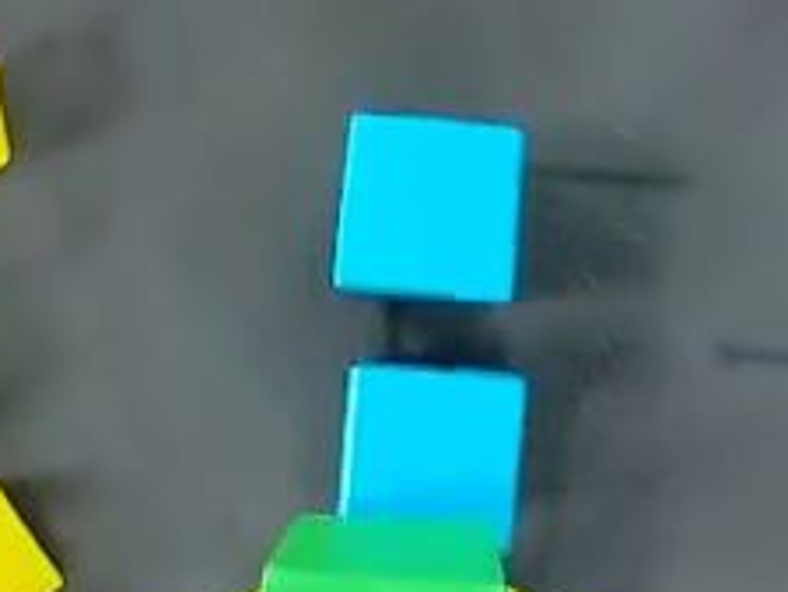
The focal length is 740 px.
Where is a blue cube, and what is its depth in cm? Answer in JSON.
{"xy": [436, 183], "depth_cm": 12.1}
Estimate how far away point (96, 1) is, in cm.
15.6
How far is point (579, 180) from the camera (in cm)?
14.9
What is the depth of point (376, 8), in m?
0.152
